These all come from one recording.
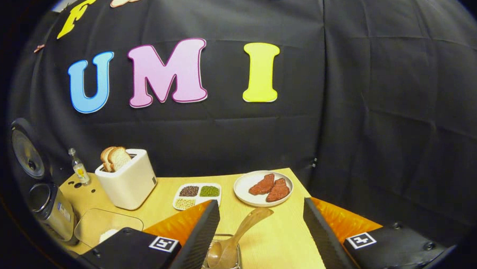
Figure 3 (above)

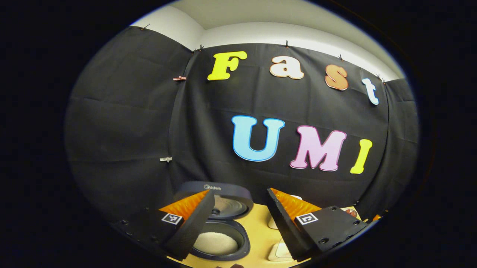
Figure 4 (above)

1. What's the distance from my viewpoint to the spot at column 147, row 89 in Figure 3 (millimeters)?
647
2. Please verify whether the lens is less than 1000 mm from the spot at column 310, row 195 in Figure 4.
yes
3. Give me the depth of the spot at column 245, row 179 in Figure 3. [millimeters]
625
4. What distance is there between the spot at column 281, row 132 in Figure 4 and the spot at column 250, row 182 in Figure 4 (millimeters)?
426
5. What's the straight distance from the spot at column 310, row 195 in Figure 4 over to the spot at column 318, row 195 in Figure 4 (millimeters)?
71
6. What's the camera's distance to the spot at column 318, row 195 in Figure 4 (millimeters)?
590
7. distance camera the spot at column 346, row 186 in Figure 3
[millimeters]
754
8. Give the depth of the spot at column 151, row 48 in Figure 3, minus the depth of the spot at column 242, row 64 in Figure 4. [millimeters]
-170
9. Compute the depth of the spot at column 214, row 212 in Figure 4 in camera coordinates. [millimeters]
302
